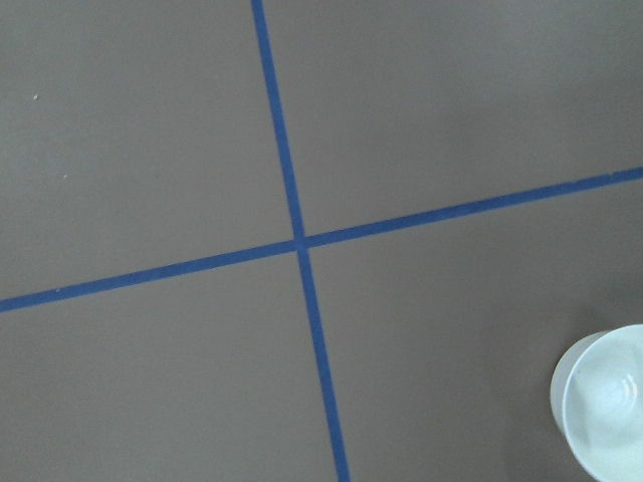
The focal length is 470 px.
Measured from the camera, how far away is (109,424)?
1.216 feet

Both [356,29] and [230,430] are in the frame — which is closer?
[230,430]

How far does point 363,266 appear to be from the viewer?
0.383m

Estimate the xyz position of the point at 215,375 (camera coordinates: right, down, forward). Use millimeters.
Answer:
(-85, 106, 375)

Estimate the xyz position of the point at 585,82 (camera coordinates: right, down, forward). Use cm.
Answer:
(22.6, -13.8, 39.9)

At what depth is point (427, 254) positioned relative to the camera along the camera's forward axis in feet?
1.262

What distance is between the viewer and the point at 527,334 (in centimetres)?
37.8

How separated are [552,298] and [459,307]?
0.250 feet

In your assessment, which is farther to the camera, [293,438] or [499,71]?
[499,71]

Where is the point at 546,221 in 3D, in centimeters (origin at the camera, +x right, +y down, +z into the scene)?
(18.7, -1.8, 38.7)

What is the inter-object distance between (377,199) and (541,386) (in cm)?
20.0

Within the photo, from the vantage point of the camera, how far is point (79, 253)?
383mm

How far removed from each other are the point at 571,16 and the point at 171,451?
19.51 inches

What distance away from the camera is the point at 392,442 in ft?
1.214

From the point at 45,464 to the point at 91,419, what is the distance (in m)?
0.050

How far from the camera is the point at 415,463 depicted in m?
0.369

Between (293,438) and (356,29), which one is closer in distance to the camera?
(293,438)

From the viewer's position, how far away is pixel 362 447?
370mm

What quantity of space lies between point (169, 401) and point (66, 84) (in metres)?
0.280

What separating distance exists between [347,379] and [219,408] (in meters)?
0.104

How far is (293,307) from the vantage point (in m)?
0.380
